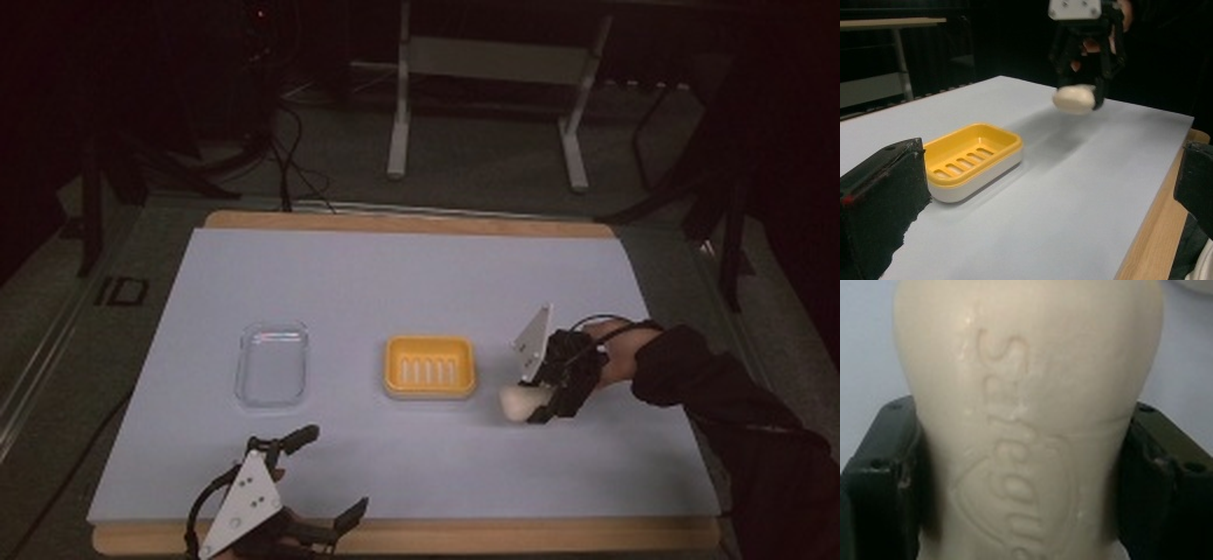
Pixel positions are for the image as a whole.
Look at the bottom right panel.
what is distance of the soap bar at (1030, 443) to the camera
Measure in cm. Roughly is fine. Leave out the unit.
7
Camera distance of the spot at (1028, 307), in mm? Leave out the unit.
63
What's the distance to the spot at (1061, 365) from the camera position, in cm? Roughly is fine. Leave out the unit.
7
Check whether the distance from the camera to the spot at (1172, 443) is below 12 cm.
yes
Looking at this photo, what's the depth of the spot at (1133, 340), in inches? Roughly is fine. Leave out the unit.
3
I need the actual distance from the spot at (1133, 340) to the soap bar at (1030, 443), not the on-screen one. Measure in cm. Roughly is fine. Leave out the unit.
2
